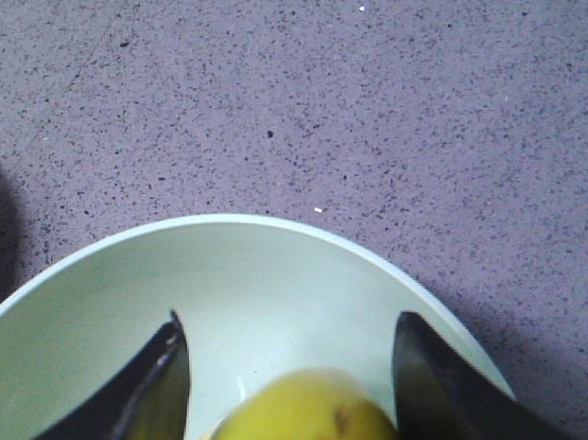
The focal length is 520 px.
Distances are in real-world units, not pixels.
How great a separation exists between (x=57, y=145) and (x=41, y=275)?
0.17 meters

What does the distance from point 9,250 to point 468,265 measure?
25.1cm

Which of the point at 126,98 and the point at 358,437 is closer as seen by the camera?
the point at 358,437

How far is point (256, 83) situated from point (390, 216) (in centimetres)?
12.6

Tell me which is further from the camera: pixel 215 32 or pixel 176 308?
pixel 215 32

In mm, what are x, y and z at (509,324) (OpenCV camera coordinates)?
(105, 51, 258)

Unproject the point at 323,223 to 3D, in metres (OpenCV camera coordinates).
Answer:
(0.016, 0.002, 0.287)

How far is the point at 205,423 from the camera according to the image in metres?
0.23

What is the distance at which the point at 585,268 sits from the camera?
26.8 cm

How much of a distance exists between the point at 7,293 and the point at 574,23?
0.38 meters

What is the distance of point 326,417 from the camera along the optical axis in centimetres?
9.5

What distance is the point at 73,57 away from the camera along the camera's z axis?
0.36 metres

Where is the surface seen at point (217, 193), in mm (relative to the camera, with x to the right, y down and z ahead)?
(-45, -15, 300)

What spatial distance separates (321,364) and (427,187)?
12.2cm

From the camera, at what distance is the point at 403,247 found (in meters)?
0.28

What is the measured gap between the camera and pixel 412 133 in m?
0.31

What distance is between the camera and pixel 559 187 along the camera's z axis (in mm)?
289

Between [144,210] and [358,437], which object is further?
[144,210]

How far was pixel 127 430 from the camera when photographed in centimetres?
7.6

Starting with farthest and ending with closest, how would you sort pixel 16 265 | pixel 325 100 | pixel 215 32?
pixel 215 32
pixel 325 100
pixel 16 265

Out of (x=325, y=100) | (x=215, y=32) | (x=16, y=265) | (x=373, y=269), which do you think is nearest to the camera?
(x=373, y=269)

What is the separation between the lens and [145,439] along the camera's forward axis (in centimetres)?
8.4

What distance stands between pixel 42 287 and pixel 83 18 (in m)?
0.26
